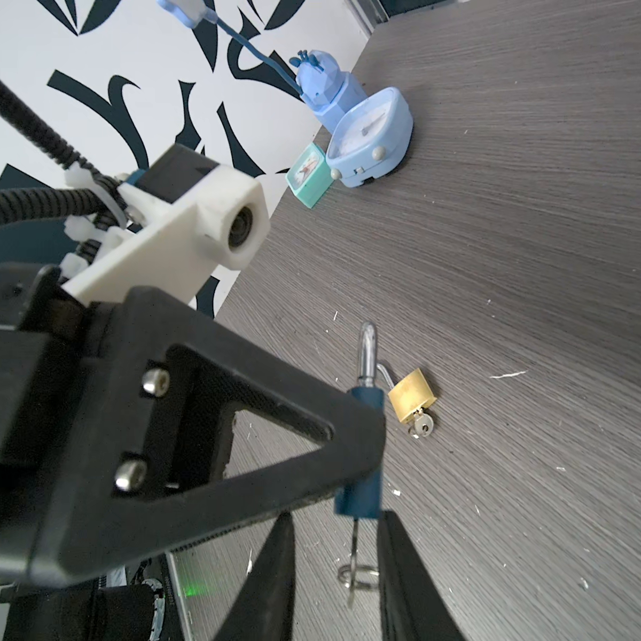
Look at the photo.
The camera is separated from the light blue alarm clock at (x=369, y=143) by 37cm.
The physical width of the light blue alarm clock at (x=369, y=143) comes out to 10cm.
